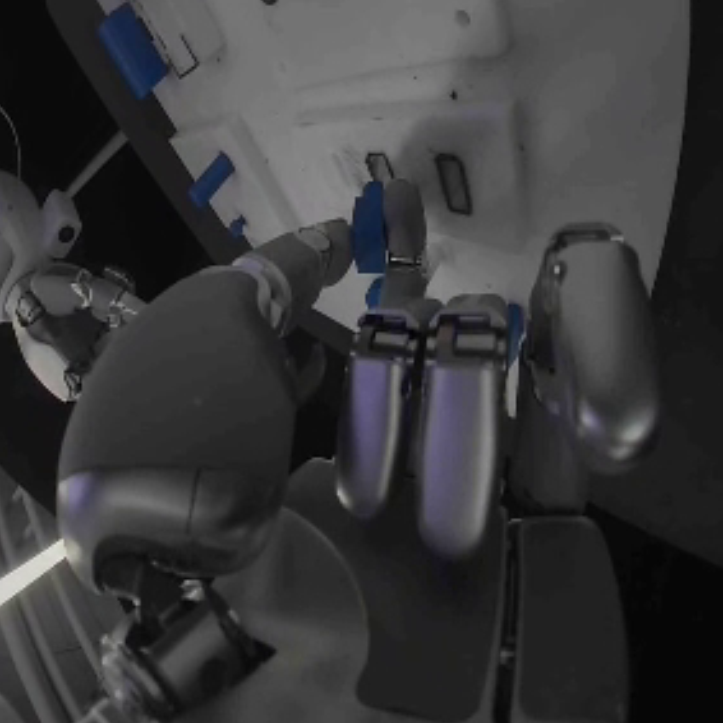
Q1. Which is closer to the camera if you compare the spot at (x=591, y=108) and the spot at (x=346, y=131)?
A1. spot at (x=591, y=108)

Q2. Which is closer to the camera if you compare the spot at (x=289, y=123) and the spot at (x=433, y=157)?
A2. spot at (x=433, y=157)

Q3. Which is closer to the camera if you compare the spot at (x=192, y=139) and the spot at (x=284, y=103)?
A3. spot at (x=284, y=103)

Q4. What is the distance between the camera and the spot at (x=169, y=54), in centimeters? Number only.
A4. 15.5

Q5. Please give distance of the spot at (x=192, y=139) from the spot at (x=284, y=103). (Unit: centimeters) Number only.
A5. 12.7

Q6. Estimate how far the spot at (x=433, y=157) lies from the spot at (x=346, y=131) in the physical scene. (Unit: centimeters) Number only.
A6. 4.3

